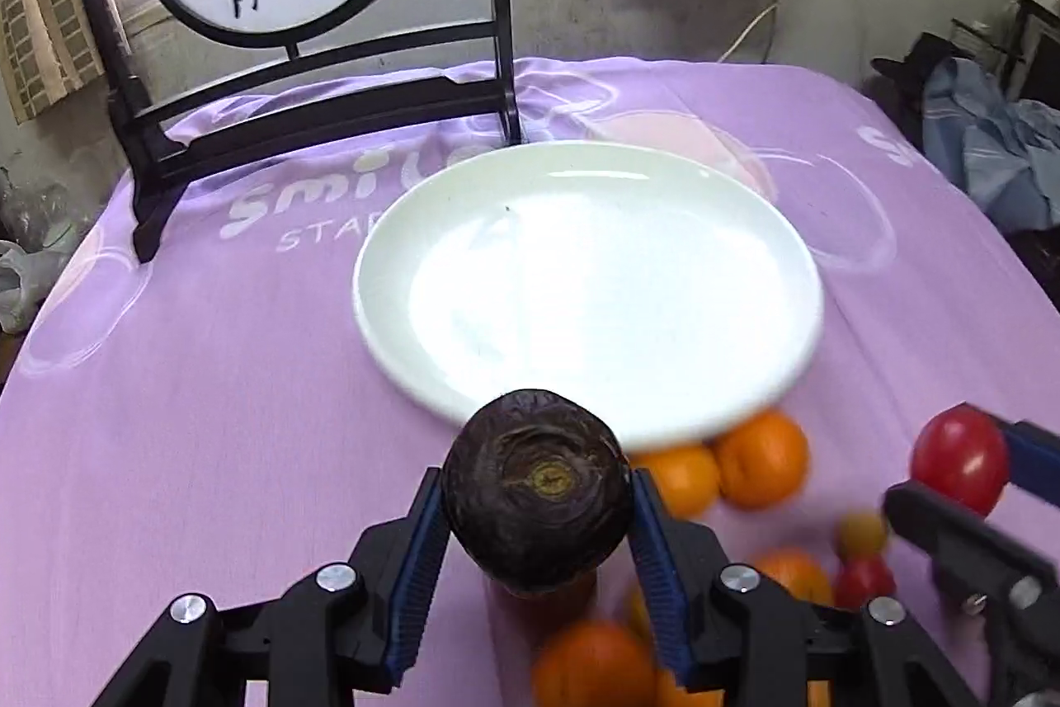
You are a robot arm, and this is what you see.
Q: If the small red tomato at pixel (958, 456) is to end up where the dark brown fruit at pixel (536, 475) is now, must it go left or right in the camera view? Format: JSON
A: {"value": "left"}
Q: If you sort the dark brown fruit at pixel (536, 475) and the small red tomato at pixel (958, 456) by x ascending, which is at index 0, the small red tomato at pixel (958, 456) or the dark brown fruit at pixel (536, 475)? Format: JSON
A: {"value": "the dark brown fruit"}
